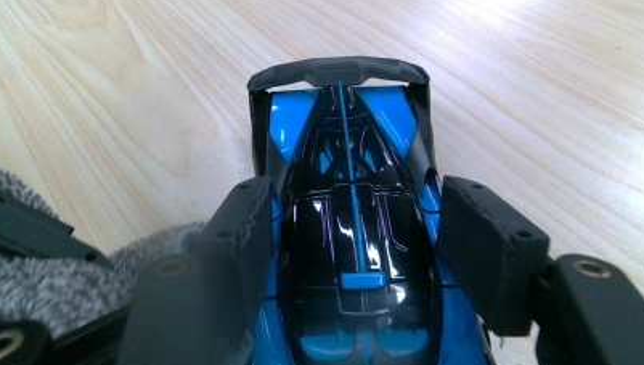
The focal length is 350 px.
> In terms of distance from the camera, does the surface at 354,21 exceed the glossy blue-and-black toy car at 346,190?
1: Yes 2: No
1: Yes
> Is it the surface at 357,216 or the surface at 542,283 that's farther from the camera?
1: the surface at 542,283 2: the surface at 357,216
2: the surface at 357,216
> Depth ordering question: the surface at 362,193 in front of the surface at 89,164 relative to the camera?
1: No 2: Yes
2: Yes
> Give me the depth of the surface at 280,116.
1: 25 cm 2: 54 cm 3: 11 cm 4: 5 cm
3: 11 cm
> What's the camera's distance to the surface at 376,274?
1: 5 cm 2: 8 cm
2: 8 cm
